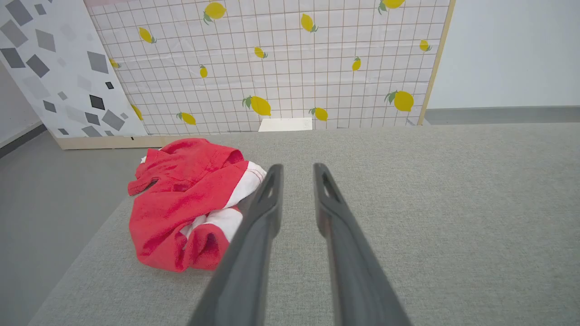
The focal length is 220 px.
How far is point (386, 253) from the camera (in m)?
0.23
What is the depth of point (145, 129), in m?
1.09
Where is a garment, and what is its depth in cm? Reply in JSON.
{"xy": [186, 215], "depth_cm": 23.4}
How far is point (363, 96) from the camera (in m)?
0.91
